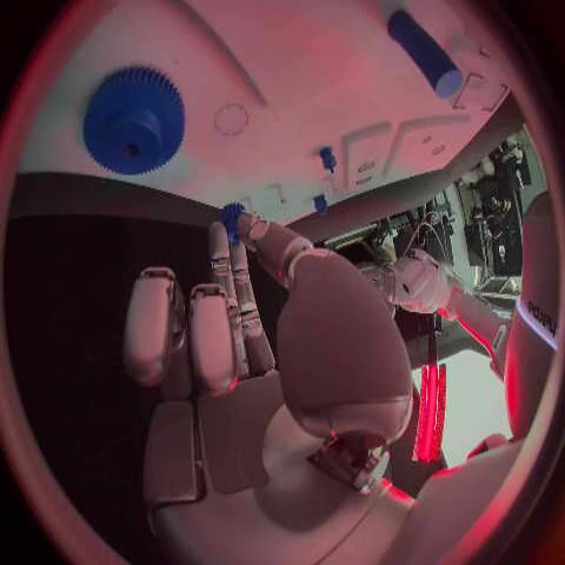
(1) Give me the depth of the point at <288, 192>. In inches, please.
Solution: ~8.4 inches
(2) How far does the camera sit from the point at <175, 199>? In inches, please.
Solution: ~5.7 inches
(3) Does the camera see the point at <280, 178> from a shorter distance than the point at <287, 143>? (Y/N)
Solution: N
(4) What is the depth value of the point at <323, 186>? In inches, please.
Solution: ~8.8 inches
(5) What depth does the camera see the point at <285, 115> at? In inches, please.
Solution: ~3.7 inches
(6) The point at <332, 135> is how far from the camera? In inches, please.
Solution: ~4.9 inches
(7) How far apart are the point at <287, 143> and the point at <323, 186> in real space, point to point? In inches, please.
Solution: ~4.6 inches
